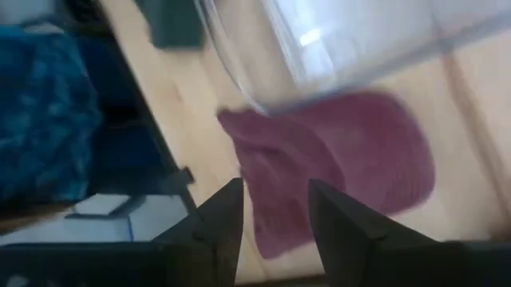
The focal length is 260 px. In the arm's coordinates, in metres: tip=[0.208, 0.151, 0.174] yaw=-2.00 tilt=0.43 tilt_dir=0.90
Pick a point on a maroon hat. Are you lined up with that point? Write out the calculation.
Maroon hat: at (348, 143)
Where the gripper would land: (331, 124)
Error right in the picture ≈ 0.018 m
Error up in the picture ≈ -0.015 m
Picture right, in the arm's axes = (cos(yaw), sin(yaw)) = (cos(-2.00), sin(-2.00)) = (-0.416, -0.909)
Picture up, in the arm's axes = (-sin(yaw), cos(yaw)) = (0.909, -0.416)
Move = error right · picture right + error up · picture up = 0.018 · (-0.416, -0.909) + (-0.015) · (0.909, -0.416) = (-0.021, -0.010) m
Target = tip + move = (0.208, 0.151) + (-0.021, -0.010) = (0.187, 0.141) m
Distance to move = √((-0.021)² + (-0.010)²) = 0.023 m
Lined up (within 0.02 m)? 0.023 ≥ 0.02, so no
